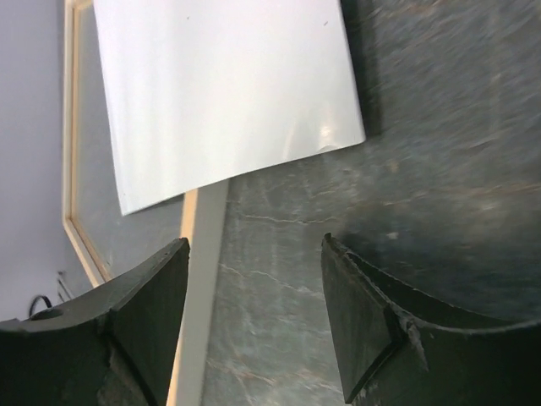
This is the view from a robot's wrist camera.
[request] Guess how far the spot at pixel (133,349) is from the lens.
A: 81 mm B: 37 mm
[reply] A
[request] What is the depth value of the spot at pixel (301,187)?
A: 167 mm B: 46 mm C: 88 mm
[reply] A
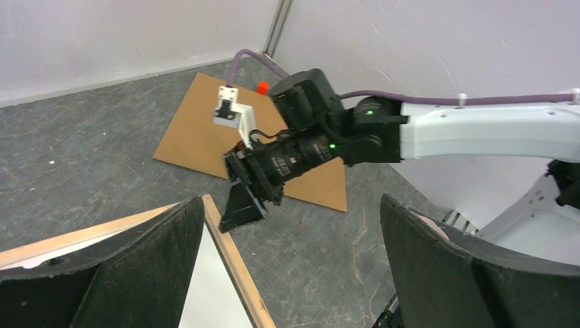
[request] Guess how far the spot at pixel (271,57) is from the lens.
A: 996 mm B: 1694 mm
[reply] A
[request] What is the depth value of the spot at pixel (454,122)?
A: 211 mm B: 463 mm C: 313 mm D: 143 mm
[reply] C
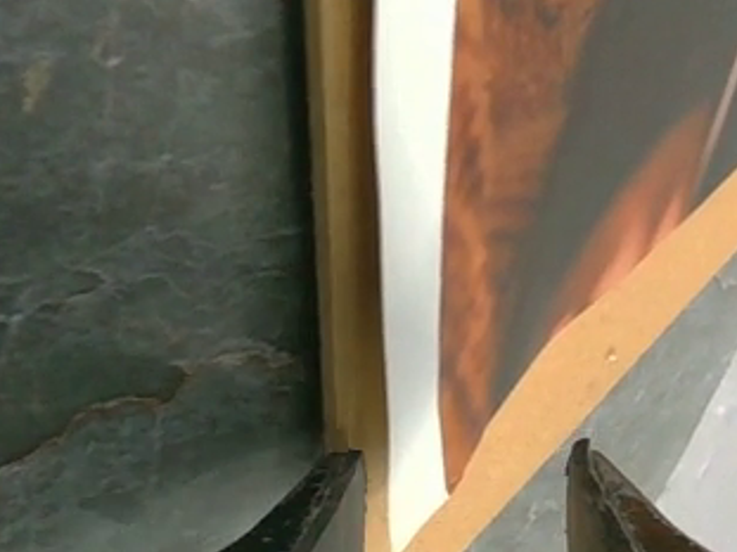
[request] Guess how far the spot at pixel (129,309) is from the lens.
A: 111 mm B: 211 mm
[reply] A
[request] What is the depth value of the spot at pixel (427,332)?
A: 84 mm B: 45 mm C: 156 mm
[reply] C
